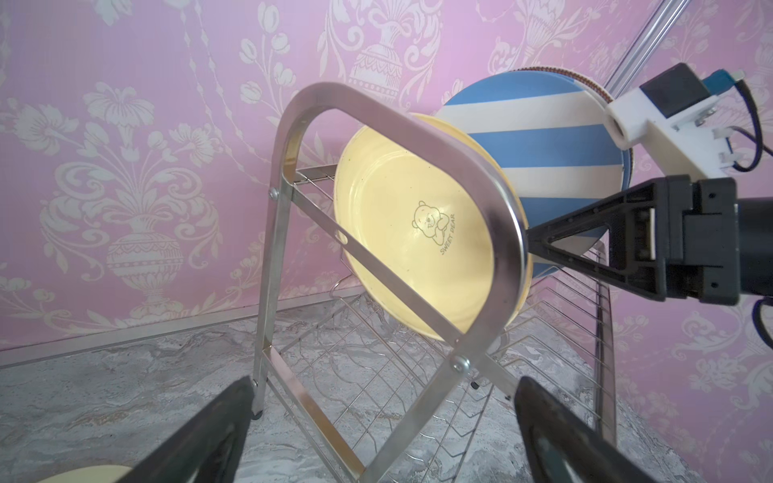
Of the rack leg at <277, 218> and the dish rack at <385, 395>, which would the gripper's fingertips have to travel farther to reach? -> The dish rack
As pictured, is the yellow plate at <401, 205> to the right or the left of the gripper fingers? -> Right
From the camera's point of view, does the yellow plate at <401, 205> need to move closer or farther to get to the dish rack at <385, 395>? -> Farther
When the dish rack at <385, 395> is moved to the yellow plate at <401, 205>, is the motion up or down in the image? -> Up
